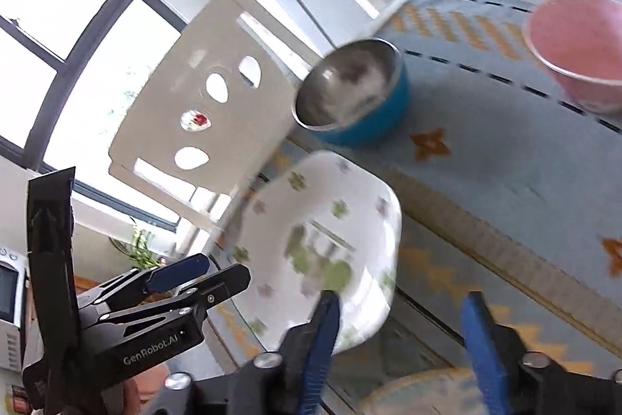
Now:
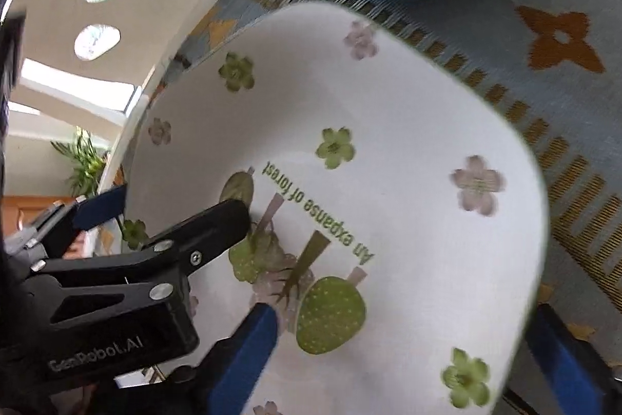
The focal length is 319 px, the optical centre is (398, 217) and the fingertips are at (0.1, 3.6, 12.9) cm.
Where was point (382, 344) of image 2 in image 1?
[356, 283]
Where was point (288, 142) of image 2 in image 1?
[320, 211]
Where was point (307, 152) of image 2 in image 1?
[328, 213]
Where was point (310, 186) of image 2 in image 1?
[330, 226]
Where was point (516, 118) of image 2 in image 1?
[410, 185]
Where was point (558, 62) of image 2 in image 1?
[428, 156]
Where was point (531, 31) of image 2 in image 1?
[416, 145]
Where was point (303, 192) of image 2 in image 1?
[327, 229]
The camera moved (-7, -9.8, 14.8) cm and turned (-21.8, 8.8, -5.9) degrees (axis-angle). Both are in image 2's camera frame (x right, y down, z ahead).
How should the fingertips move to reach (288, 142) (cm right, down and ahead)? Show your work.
Same point in image 1: (320, 211)
Lens distortion: too large to triangulate
Depth by eye ≈ 14.1 cm
Right of the camera ≈ -5.2 cm
Down from the camera ≈ -3.6 cm
Offset = (right, down, depth) − fingertips = (-5.2, -3.6, 14.1) − (0.1, 3.6, 12.9) = (-5.3, -7.2, 1.2) cm
Between the fingers? no
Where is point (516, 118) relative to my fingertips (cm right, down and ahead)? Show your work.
Same point in image 1: (410, 185)
Lens distortion: large, but it has little effect on this depth
With the camera's turn undone = (410, 185) rotated by (21.8, -8.8, 5.9) degrees = (369, 49)
Parallax in x = 369 − 516 = -147 px
Pixels from centre = 369 − 398 = -29 px
Depth = (focal length × move right − pixels from centre × move ahead) ÷ parallax = (319 × (-7) − (-29) × 14.8) ÷ (-147) = (-2233 − (-429.2)) ÷ (-147) = -1803.8 ÷ (-147) = 12.3 cm
Right of the camera ≈ 4.9 cm
Down from the camera ≈ -4.1 cm
Offset = (right, down, depth) − fingertips = (4.9, -4.1, 12.3) − (0.1, 3.6, 12.9) = (4.8, -7.7, -0.6) cm
Between the fingers? no
